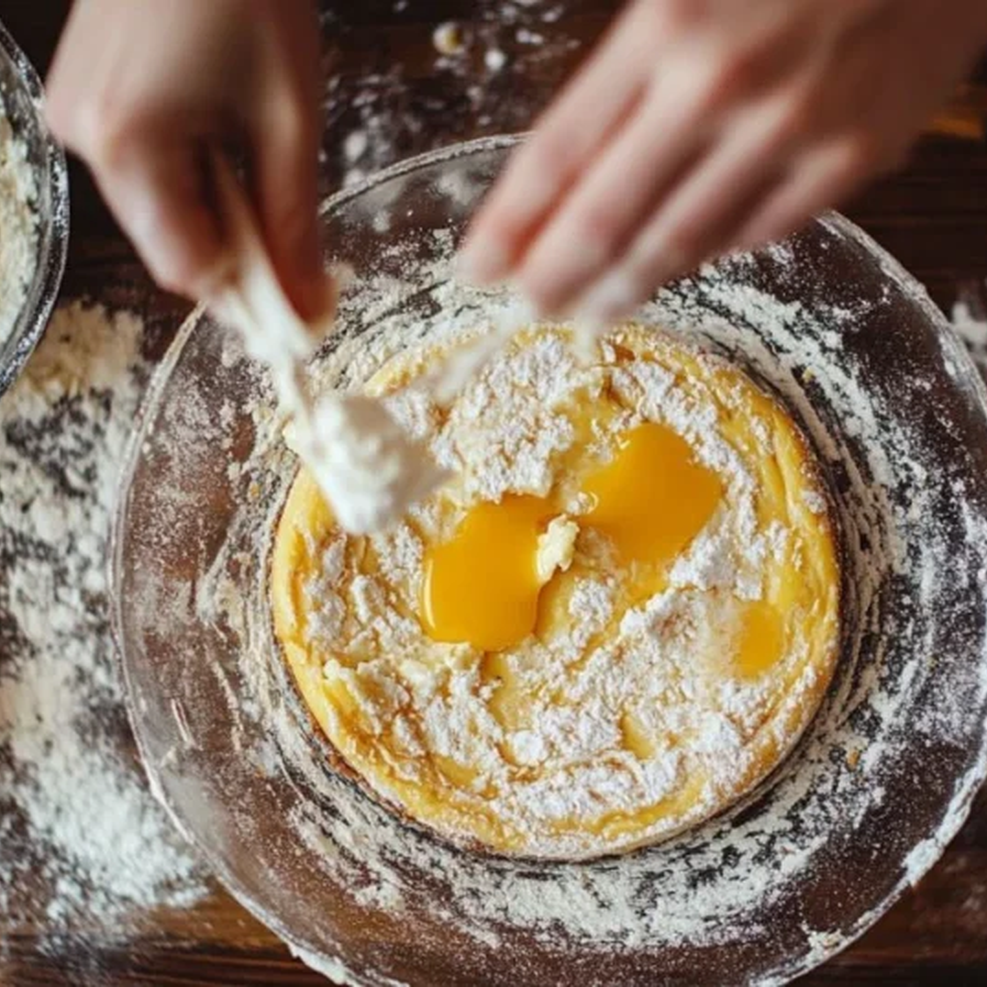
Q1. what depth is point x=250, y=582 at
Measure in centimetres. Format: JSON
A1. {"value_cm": 53.0}

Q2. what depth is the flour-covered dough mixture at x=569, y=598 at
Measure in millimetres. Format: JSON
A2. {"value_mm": 503}

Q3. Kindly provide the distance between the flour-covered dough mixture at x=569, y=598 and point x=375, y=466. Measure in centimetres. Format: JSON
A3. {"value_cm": 9.9}

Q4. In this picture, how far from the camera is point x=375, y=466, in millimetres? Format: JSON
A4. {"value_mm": 417}

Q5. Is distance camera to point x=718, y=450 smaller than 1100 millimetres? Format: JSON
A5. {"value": true}

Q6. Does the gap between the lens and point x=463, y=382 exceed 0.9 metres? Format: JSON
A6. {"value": false}

